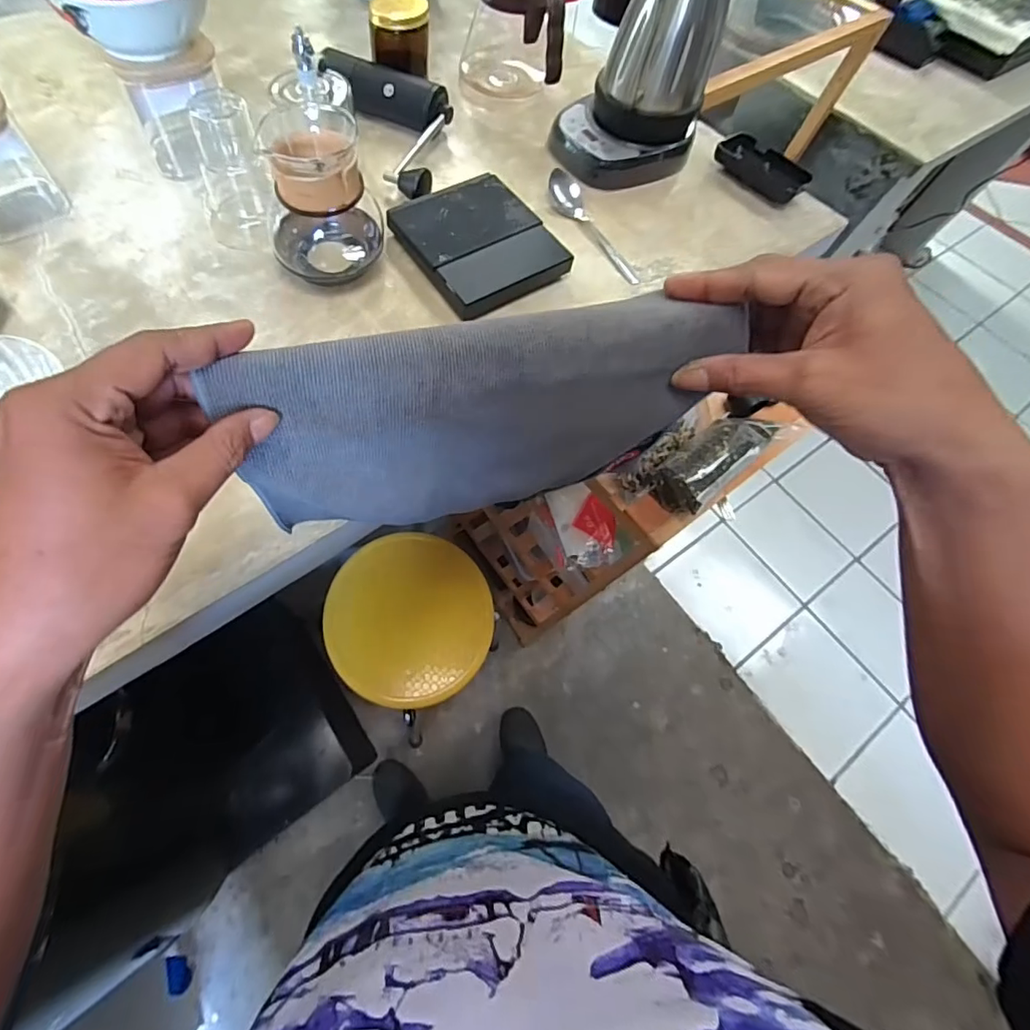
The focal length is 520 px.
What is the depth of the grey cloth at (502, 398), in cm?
31.4
